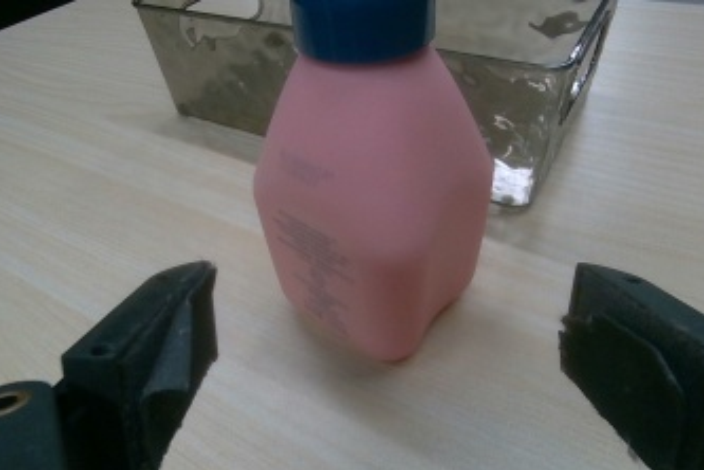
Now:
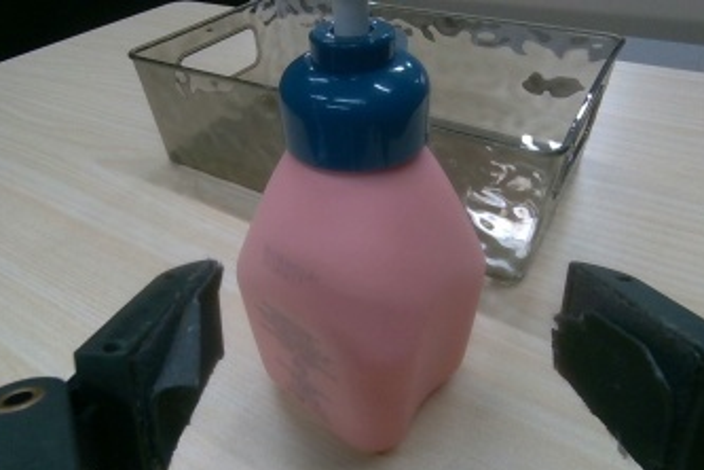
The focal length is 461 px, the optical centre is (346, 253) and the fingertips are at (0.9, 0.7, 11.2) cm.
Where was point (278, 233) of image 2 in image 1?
[293, 138]
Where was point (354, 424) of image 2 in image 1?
[370, 330]
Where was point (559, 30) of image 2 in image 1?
out of view
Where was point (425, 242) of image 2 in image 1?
[434, 138]
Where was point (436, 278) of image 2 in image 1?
[446, 176]
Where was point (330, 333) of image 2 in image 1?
[346, 231]
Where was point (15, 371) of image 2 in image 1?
[45, 307]
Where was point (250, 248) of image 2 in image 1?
[267, 156]
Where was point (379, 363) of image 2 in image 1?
[393, 258]
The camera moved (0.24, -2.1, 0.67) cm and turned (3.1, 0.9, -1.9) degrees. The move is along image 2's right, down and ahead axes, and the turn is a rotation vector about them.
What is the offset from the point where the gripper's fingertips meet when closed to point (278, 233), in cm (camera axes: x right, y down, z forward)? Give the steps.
In image 1: (293, 138)
Lens distortion: small
Without the rotation = (293, 138) rotated by (-3.1, -0.9, 1.9) degrees = (290, 162)
Parallax in y = 162 − 233 = -71 px
Pixels from centre = 162 − 253 = -91 px
Depth = (focal length × move down − pixels from centre × move ahead) / parallax = (461 × (-2.1) − (-91) × 0.67) / (-71) = (-968.1 − (-60.97)) / (-71) = -907.13 / (-71) = 12.8 cm
Right of the camera = (x − centre x) × depth / focal length = (278 − 346) × 12.8 / 461 = -1.9 cm
Down from the camera = (y − centre y) × depth / focal length = (233 − 253) × 12.8 / 461 = -0.6 cm
From the fingertips = (right, down, depth) − fingertips = (-1.9, -0.6, 12.8) − (0.9, 0.7, 11.2) = (-2.8, -1.3, 1.6) cm
Between the fingers? no
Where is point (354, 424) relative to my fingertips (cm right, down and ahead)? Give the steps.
In image 1: (370, 330)
Lens distortion: small
Without the rotation = (370, 330) rotated by (-3.1, -0.9, 1.9) degrees = (360, 356)
Parallax in y = 356 − 424 = -68 px
Pixels from centre = 356 − 253 = 103 px
Depth = (focal length × move down − pixels from centre × move ahead) / parallax = (461 × (-2.1) − 103 × 0.67) / (-68) = (-968.1 − 69.01) / (-68) = -1037.11 / (-68) = 15.3 cm
Right of the camera = (x − centre x) × depth / focal length = (354 − 346) × 15.3 / 461 = 0.3 cm
Down from the camera = (y − centre y) × depth / focal length = (424 − 253) × 15.3 / 461 = 5.7 cm
From the fingertips = (right, down, depth) − fingertips = (0.3, 5.7, 15.3) − (0.9, 0.7, 11.2) = (-0.6, 5.0, 4.1) cm
Between the fingers? no
